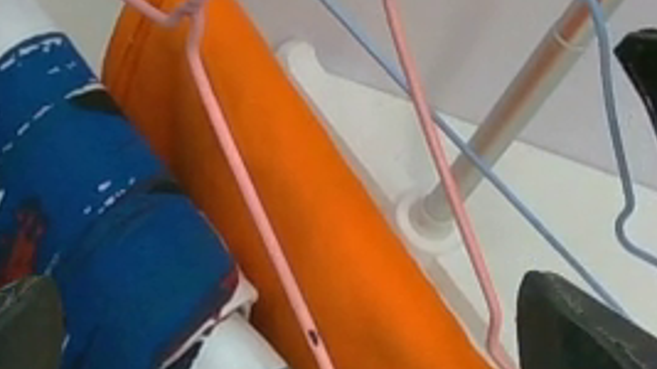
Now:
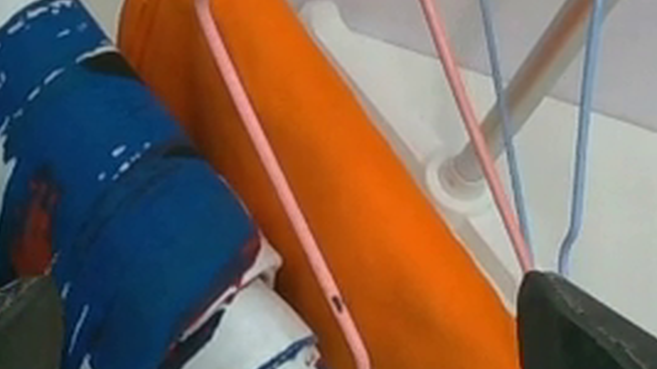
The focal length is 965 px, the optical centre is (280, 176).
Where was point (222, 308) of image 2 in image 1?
[201, 340]
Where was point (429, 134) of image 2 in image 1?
[401, 174]
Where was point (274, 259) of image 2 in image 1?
[251, 294]
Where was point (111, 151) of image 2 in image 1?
[97, 186]
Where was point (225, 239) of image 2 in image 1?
[204, 273]
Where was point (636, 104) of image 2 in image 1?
[600, 150]
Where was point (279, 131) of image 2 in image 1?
[258, 170]
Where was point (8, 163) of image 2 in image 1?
out of view
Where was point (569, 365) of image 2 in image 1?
on the gripper
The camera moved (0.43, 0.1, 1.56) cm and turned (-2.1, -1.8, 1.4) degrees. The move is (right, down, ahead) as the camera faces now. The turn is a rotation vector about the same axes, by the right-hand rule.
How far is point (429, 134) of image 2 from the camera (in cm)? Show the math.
In image 1: (401, 174)
Lens distortion: small
With the camera's turn undone = (401, 174) rotated by (2.1, 1.8, -1.4) degrees = (432, 135)
Shift in x = 432 − 429 = 3 px, too small to triangulate
Depth ≈ 74.3 cm
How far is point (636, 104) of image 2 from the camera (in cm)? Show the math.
In image 1: (600, 150)
Lens distortion: small
With the camera's turn undone = (600, 150) rotated by (2.1, 1.8, -1.4) degrees = (633, 106)
Shift in x = 633 − 636 = -3 px, too small to triangulate
Depth ≈ 82.0 cm
